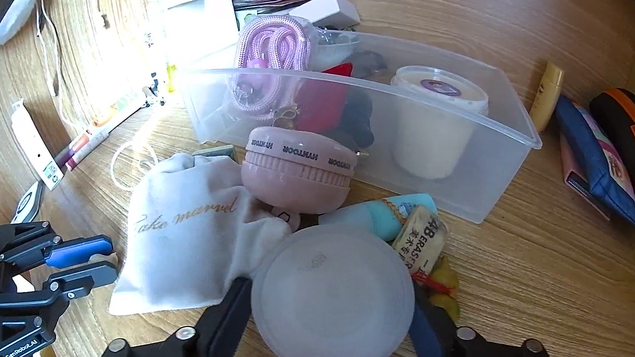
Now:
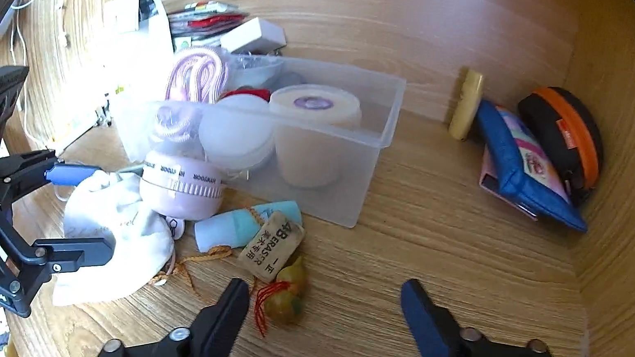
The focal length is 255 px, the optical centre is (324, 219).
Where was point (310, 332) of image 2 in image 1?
hidden
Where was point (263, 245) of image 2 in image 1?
[412, 246]
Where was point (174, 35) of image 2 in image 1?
[237, 8]
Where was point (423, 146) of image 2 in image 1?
hidden
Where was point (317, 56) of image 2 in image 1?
[394, 36]
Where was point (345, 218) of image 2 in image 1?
[473, 214]
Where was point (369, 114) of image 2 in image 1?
hidden
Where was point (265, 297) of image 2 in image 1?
hidden
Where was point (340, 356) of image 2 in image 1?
out of view
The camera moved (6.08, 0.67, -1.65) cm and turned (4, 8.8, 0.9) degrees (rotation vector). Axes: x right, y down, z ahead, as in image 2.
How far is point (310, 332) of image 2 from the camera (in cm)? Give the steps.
Match in image 1: hidden, so can't triangulate
Depth by eye ≈ 12.8 cm
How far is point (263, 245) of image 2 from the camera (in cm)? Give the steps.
Match in image 1: (412, 246)
Lens distortion: small
With the camera's turn undone = (412, 246) rotated by (-4, -8.8, -0.9) degrees = (371, 262)
Shift in x = 371 - 263 = 108 px
Pixels from centre = 371 - 324 = 47 px
Depth = (focal length × move right - pixels from centre × move ahead) / shift = (255 × 6.08 - 47 × (-1.65)) / 108 = (1550.4 - (-77.55)) / 108 = 1627.95 / 108 = 15.1 cm
